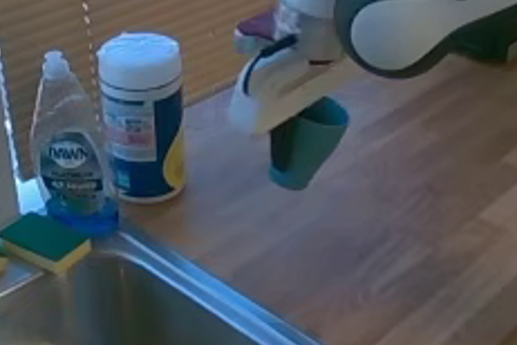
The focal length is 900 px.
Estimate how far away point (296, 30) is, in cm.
86.2
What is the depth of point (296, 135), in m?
0.985
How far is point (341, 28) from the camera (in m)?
0.757
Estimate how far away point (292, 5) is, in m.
0.853
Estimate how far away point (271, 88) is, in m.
0.866
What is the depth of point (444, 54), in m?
0.736
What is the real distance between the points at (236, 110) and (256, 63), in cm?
5.5
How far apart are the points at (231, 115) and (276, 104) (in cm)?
4.6
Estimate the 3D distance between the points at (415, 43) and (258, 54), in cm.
16.9
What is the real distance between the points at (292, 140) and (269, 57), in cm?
14.7
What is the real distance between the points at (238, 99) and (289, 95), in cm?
6.1
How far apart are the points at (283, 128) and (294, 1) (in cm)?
16.3
